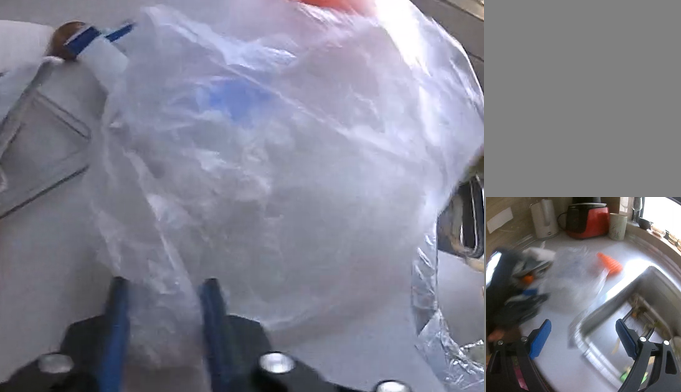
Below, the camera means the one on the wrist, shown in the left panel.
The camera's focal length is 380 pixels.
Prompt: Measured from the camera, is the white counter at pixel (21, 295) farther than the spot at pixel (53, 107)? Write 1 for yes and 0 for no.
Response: 0

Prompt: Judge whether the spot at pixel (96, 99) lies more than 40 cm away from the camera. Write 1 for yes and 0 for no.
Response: 0

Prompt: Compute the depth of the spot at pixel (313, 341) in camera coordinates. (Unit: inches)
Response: 5.2

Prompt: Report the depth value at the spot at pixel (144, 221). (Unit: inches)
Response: 4.5

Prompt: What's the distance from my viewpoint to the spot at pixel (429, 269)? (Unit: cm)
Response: 15.4

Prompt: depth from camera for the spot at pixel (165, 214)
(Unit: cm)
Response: 11.5

